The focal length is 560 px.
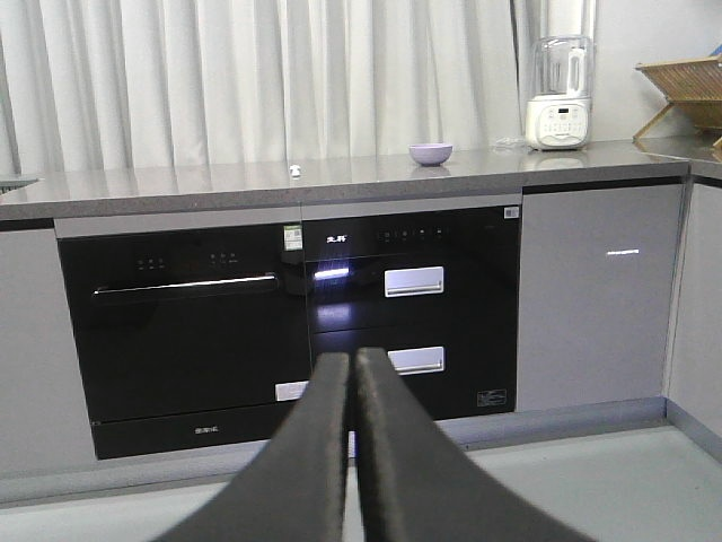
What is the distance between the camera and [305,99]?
77.39 inches

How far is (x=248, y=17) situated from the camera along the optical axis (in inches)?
72.49

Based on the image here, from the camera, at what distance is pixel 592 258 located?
61.16 inches

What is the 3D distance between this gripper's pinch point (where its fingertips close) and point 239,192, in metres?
1.29

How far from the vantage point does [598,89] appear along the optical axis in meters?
2.07

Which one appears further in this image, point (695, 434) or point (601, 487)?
point (695, 434)

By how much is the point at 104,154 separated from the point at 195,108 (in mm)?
355

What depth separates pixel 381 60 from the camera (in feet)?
6.48

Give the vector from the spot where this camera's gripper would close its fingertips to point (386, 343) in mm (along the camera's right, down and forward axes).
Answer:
(106, 240, 1423)

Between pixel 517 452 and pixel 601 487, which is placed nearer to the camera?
pixel 601 487

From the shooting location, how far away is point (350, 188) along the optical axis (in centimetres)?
140.3

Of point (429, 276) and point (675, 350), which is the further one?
point (675, 350)

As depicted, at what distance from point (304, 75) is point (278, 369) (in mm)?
1028

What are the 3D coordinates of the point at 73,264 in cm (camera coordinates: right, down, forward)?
(-66.9, 4.5, 136.5)

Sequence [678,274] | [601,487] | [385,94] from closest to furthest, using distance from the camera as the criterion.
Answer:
[601,487] → [678,274] → [385,94]

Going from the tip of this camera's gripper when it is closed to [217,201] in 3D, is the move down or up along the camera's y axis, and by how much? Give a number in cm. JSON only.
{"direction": "up", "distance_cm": 14.1}

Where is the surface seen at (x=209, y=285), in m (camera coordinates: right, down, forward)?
(-0.353, 0.098, 1.412)

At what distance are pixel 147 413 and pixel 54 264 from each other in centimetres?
46.0

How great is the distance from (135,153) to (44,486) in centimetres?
106.5

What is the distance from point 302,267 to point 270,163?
59.1 cm

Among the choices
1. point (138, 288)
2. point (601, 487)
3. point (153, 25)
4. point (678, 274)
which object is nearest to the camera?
point (138, 288)

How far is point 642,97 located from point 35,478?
2360 mm

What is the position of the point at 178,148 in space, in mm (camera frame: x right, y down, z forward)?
(-590, -341, 1942)

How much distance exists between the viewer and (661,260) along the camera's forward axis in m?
1.58

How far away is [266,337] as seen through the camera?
148.7cm

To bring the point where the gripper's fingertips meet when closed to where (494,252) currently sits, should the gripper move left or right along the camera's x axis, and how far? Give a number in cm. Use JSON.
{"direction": "right", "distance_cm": 39.7}

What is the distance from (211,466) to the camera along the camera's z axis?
1576mm
